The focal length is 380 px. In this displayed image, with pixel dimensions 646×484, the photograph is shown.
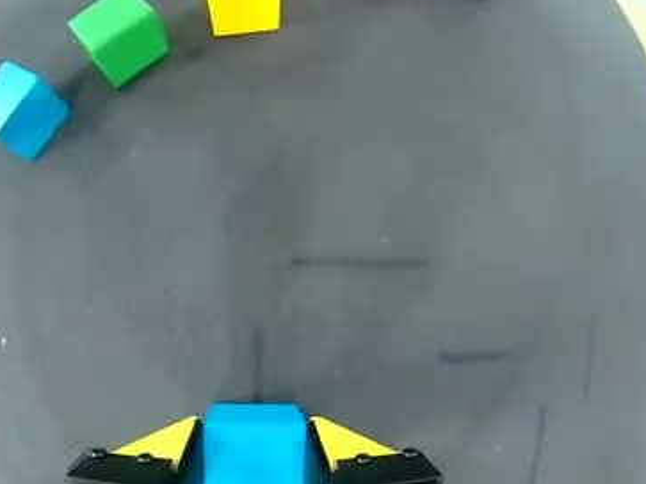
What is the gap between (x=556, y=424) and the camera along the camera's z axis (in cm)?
13.8

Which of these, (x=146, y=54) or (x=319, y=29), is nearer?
(x=146, y=54)

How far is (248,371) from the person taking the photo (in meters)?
0.125

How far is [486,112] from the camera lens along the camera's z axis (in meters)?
0.161

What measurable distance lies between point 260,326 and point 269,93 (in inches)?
3.68

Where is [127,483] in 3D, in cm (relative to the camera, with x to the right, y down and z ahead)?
(-3.9, 4.9, 5.8)

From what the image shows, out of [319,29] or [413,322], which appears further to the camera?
[319,29]

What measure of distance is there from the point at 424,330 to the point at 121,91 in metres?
0.160

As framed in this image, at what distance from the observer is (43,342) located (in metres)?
0.114

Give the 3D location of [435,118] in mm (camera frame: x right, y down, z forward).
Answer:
(50, -55, 155)

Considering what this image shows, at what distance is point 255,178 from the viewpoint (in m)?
0.139

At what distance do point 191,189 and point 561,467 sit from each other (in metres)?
0.214

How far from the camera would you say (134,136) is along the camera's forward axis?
0.445ft

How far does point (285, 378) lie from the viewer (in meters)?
0.127

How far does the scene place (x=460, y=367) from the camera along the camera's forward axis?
13.6 centimetres

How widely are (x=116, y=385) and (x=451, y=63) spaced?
205 millimetres

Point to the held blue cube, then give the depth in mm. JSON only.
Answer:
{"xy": [253, 456], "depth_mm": 89}

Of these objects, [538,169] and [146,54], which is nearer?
[146,54]
